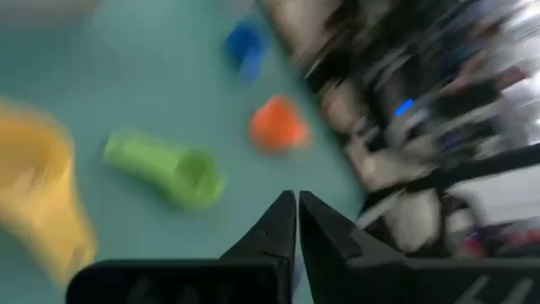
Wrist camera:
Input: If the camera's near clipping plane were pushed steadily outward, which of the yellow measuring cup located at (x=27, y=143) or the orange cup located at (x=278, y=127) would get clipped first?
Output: The yellow measuring cup.
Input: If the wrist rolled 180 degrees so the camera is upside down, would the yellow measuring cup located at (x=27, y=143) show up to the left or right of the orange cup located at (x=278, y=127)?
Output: Right.
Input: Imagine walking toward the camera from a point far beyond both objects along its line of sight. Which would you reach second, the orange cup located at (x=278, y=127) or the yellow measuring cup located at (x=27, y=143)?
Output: The yellow measuring cup.
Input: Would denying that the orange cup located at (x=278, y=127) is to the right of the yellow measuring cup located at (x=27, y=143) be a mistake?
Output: Yes.
